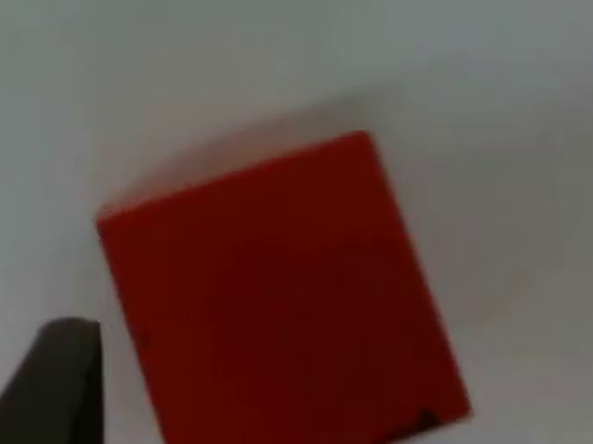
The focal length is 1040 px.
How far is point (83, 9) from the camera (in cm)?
22.9
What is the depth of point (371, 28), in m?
0.235
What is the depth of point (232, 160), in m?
0.228
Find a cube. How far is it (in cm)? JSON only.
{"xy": [281, 307], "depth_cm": 17.3}
